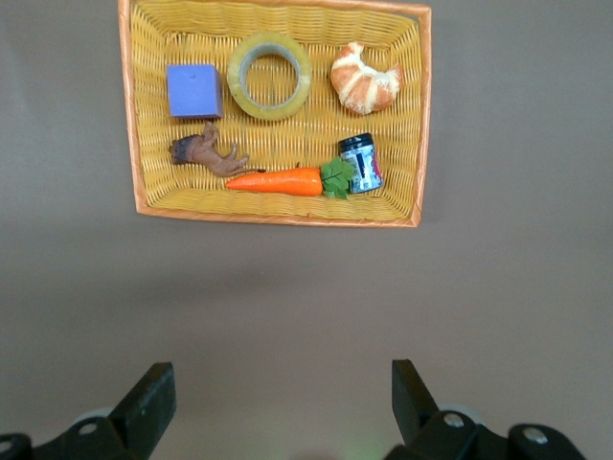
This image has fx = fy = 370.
tray position in the image ... [277, 218]
